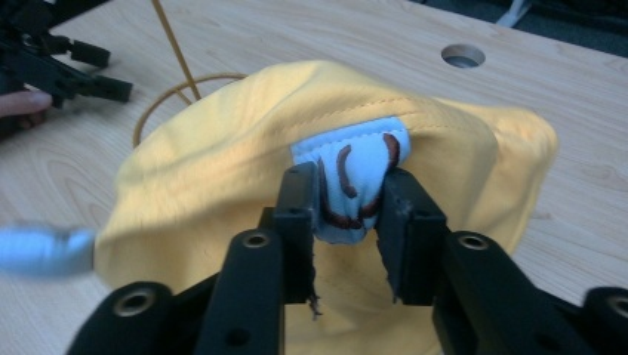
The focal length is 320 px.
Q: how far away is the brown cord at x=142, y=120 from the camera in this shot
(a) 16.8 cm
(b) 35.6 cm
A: b
